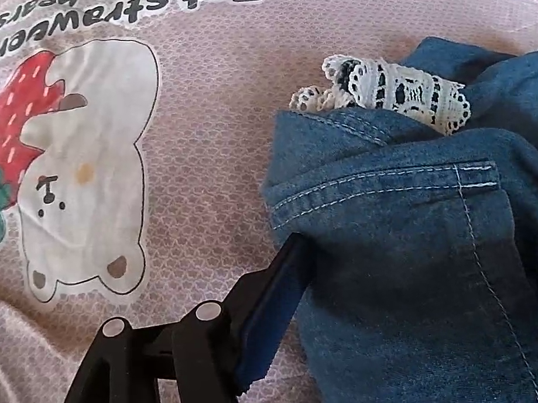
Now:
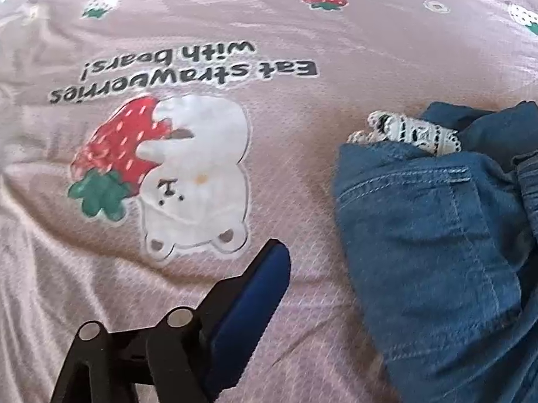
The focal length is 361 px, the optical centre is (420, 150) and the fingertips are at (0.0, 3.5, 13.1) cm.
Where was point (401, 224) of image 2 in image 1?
[380, 267]
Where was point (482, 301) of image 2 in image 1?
out of view
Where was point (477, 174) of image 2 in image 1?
[507, 173]
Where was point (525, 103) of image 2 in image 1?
out of view
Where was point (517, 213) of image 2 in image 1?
out of view
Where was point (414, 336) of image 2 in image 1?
out of view
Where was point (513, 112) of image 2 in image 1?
out of view
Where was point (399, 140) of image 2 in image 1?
[374, 104]
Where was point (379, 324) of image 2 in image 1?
out of view
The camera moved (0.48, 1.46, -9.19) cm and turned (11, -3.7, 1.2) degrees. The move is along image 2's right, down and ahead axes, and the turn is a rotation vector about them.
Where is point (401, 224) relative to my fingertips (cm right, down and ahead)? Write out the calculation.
In image 1: (380, 267)
Lens distortion: small
Without the rotation = (380, 267) rotated by (-11, 3.7, -1.2) degrees = (405, 350)
Disparity in y = 350 − 224 = 126 px
Pixels from centre = 350 − 150 = 200 px
Depth = (focal length × move down − pixels from centre × move ahead) ÷ disparity = (361 × 1.46 − 200 × (-9.19)) ÷ 126 = (527.06 − (-1838)) ÷ 126 = 2365.06 ÷ 126 = 18.8 cm
Right of the camera = (x − centre x) × depth ÷ focal length = (401 − 420) × 18.8 ÷ 361 = -1.0 cm
Down from the camera = (y − centre y) × depth ÷ focal length = (224 − 150) × 18.8 ÷ 361 = 3.9 cm
From the fingertips = (right, down, depth) − fingertips = (-1.0, 3.9, 18.8) − (0.0, 3.5, 13.1) = (-1.0, 0.4, 5.7) cm
Would closing now pinch that exact spot? no
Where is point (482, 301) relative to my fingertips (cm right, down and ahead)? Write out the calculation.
In image 1: out of view, so can't triangulate
Depth by eye ≈ 15.3 cm
Right of the camera ≈ 2.9 cm
Down from the camera ≈ 6.9 cm
From the fingertips = (right, down, depth) − fingertips = (2.9, 6.9, 15.3) − (0.0, 3.5, 13.1) = (2.9, 3.4, 2.2) cm
Would closing now pinch that exact spot? no
